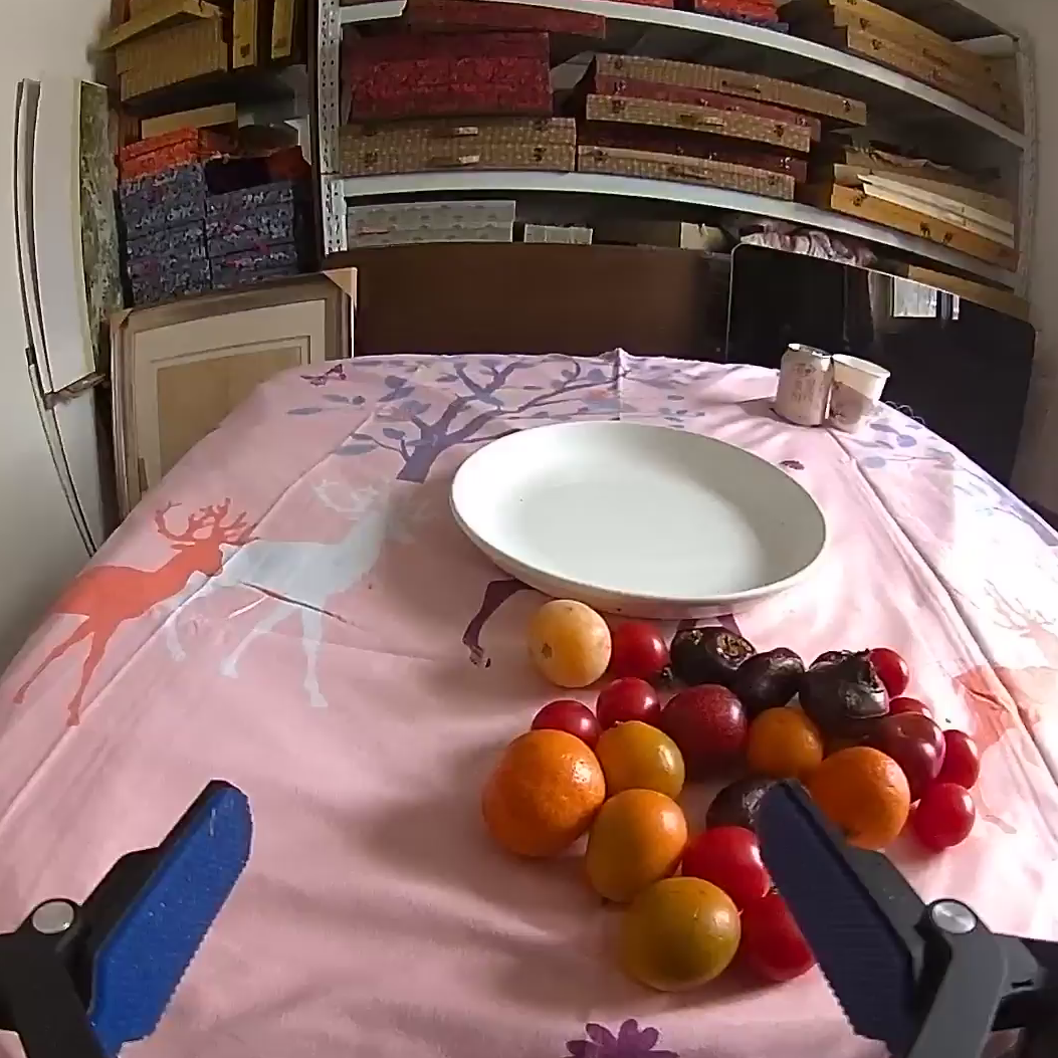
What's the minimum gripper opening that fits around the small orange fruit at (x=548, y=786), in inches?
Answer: 1.5 inches.
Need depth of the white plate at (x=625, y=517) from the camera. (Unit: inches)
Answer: 17.0 inches.
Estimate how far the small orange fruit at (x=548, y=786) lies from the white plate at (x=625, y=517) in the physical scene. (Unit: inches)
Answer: 10.7 inches.
